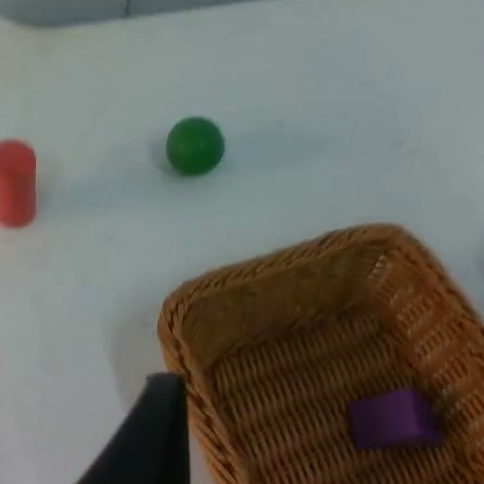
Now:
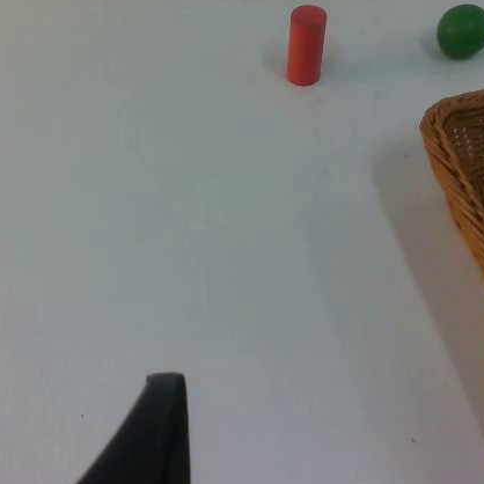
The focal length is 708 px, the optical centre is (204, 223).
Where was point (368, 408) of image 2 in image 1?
out of view
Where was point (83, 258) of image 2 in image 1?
out of view
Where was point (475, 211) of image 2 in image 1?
[225, 461]
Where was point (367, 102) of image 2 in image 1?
[95, 245]
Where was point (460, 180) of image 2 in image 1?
[205, 411]
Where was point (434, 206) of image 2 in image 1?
hidden
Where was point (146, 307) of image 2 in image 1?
out of view
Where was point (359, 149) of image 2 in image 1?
[90, 320]
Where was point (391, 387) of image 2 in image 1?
out of view
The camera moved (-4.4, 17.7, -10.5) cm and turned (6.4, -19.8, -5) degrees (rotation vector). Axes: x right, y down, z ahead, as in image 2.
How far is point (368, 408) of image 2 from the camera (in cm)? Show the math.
Match in image 1: out of view, so can't triangulate
Depth ≈ 42.5 cm
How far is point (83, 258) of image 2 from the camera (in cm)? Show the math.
Match in image 1: out of view, so can't triangulate
Depth ≈ 51.1 cm
